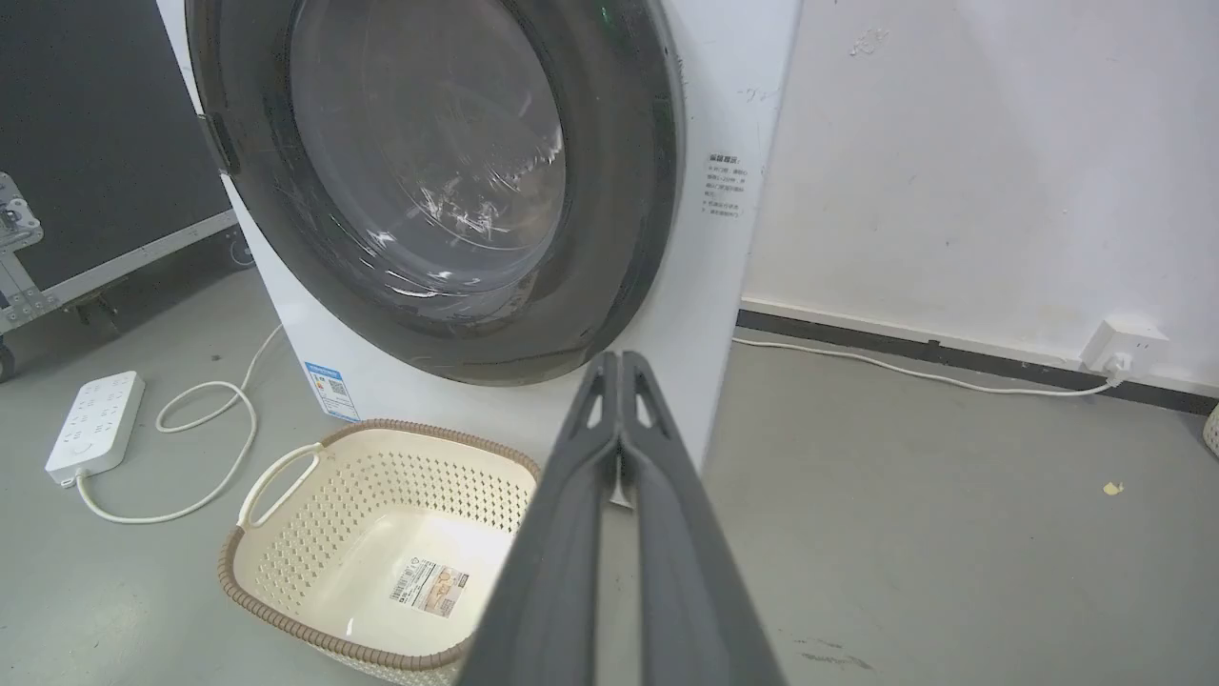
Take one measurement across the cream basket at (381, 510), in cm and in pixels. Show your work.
True span ≈ 25.1 cm
Edges: (323, 651), (417, 425)
Apparent span = √((417 − 323)² + (651 − 425)²) = 245 px
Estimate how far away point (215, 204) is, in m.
1.090
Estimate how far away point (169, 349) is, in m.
0.958
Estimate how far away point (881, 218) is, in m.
0.821
